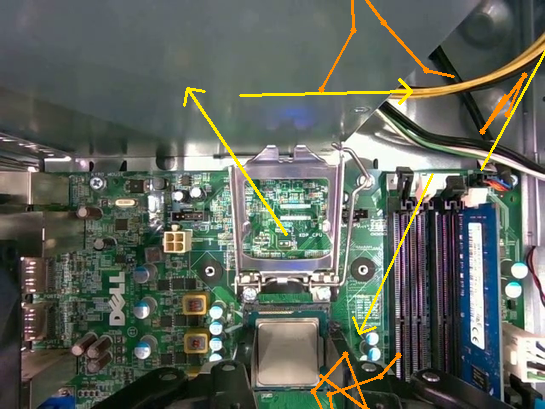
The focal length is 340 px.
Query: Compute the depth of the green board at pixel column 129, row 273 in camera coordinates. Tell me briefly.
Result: That's 16.6 cm.
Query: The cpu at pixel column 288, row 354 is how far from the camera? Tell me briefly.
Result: Roughly 15.6 cm from the viewpoint.
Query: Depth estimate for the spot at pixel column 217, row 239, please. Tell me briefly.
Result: The camera is 16.7 cm from the spot at pixel column 217, row 239.
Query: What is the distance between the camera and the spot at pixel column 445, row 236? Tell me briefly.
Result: Depth: 16.2 cm.
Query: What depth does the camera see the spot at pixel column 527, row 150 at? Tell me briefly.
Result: Looks like 17.6 cm.
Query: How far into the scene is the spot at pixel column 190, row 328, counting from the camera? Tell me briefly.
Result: The depth is 16.4 cm.
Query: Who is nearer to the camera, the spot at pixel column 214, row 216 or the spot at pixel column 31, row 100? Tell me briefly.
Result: The spot at pixel column 31, row 100, I think.
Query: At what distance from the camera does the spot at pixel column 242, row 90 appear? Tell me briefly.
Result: 8.6 cm, roughly.
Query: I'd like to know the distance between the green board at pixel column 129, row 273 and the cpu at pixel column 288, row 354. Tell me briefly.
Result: They're about 8.7 cm apart.
